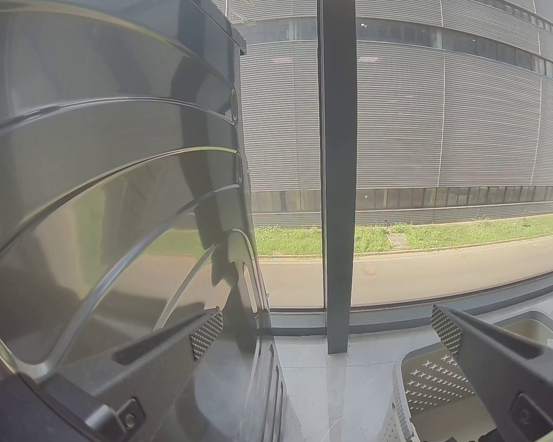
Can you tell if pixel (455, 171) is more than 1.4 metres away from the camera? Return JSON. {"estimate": false}
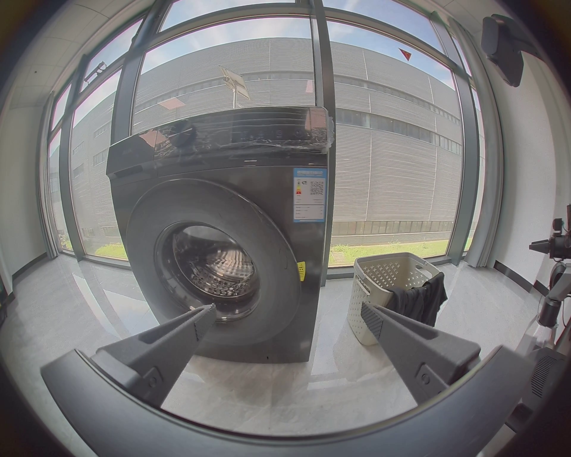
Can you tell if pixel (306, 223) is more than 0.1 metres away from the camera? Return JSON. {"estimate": true}
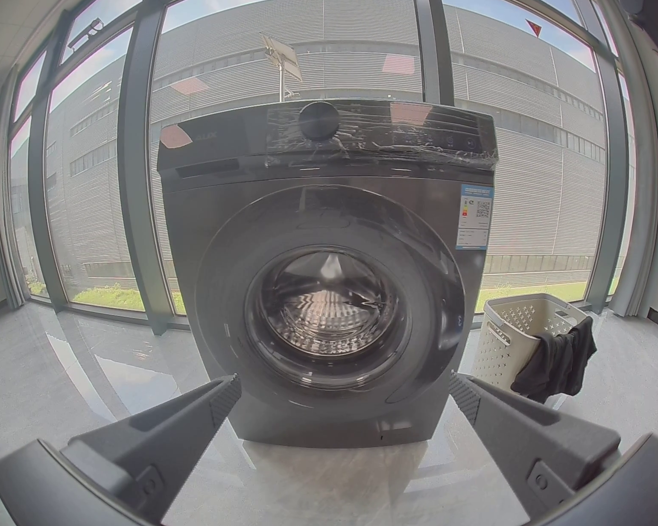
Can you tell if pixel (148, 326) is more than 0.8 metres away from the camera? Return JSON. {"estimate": true}
